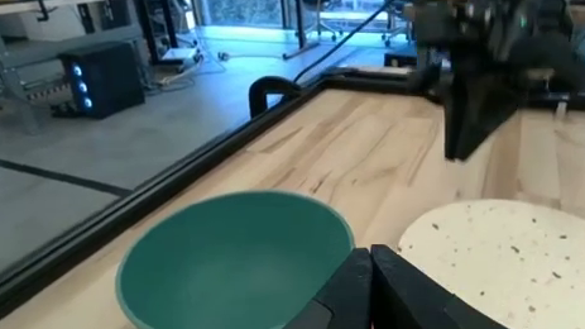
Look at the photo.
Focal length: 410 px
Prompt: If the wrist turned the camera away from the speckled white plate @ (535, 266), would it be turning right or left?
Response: Left.

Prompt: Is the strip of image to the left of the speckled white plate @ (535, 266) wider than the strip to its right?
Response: Yes.

